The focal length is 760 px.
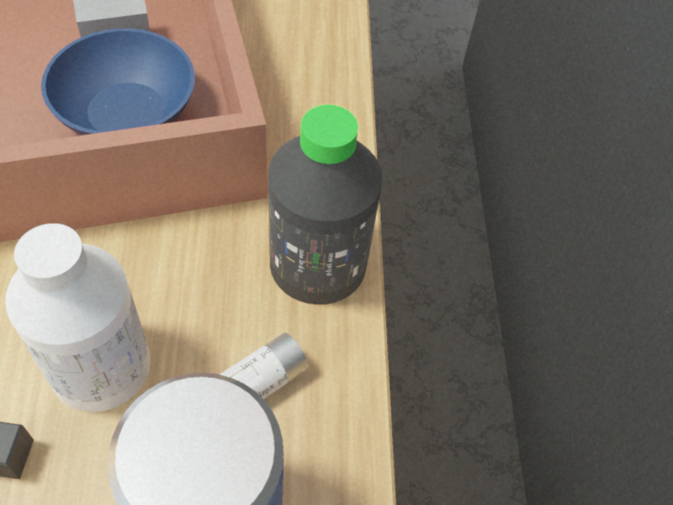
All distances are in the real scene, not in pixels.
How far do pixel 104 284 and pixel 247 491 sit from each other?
0.423 feet

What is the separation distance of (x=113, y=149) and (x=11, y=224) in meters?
0.092

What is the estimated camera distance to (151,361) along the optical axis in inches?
18.09

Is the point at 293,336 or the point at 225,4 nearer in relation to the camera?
the point at 293,336

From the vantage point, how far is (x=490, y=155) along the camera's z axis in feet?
4.252

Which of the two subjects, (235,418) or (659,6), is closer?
(235,418)

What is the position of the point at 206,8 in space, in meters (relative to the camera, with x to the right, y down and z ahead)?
(-0.103, -0.192, 0.600)

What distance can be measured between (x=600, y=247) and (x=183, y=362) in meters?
0.535

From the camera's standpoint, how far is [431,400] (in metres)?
1.134

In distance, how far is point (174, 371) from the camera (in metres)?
0.457

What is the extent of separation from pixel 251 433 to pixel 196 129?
0.696 ft

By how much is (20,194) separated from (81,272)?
13.9cm

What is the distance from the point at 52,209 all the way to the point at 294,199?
17.4 cm

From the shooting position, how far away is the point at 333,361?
467 millimetres

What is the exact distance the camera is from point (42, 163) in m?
0.450

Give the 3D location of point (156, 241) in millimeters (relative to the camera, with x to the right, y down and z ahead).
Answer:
(-120, -8, 507)

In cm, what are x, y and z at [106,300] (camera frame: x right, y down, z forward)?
(-11.3, 2.4, 37.4)

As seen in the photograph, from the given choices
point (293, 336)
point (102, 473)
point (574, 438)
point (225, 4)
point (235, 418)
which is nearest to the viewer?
point (235, 418)

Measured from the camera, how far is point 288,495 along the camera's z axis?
16.57 inches

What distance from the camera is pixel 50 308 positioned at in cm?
36.0

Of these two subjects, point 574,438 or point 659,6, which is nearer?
point 659,6

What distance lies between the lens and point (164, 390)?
334 millimetres

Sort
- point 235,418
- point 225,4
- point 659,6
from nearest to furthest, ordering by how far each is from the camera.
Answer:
point 235,418 → point 225,4 → point 659,6
